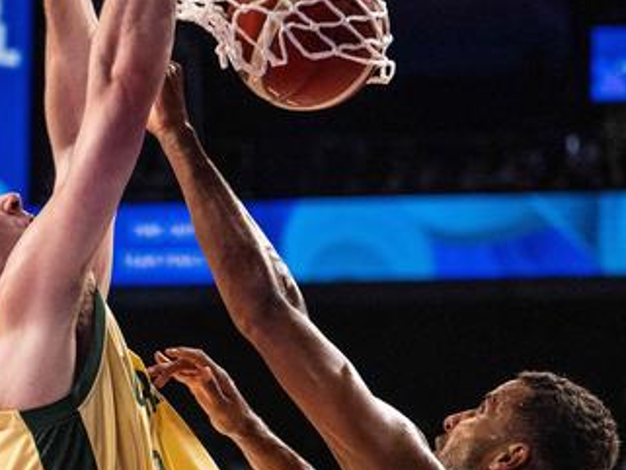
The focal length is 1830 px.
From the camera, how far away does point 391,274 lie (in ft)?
58.8

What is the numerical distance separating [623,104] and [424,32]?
2862 millimetres

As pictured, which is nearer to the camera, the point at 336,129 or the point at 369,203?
the point at 369,203

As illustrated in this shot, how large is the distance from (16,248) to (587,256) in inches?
603

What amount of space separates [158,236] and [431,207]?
269cm

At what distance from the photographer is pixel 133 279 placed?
1754cm

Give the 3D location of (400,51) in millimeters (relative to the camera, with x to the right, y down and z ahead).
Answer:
(1048, -2190, 21885)

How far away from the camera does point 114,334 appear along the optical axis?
302cm

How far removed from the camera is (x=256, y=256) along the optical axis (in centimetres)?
336

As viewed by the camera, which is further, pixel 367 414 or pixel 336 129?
pixel 336 129

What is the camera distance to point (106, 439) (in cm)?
292

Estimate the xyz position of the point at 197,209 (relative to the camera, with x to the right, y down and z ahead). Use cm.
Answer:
(-21, -5, 334)

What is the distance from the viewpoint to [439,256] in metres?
18.0

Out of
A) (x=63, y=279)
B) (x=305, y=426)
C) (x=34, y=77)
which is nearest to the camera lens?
(x=63, y=279)

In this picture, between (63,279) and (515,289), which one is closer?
(63,279)

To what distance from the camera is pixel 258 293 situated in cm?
333

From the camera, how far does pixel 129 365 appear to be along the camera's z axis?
3.06 m

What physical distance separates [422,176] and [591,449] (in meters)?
15.0

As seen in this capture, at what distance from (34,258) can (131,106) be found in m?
0.28

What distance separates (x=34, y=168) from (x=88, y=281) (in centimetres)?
1214

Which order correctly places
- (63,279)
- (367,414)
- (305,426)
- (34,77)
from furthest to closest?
(305,426) → (34,77) → (367,414) → (63,279)

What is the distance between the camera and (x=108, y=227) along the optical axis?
2.91 m

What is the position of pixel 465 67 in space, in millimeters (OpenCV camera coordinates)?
(1815, -2000, 21856)
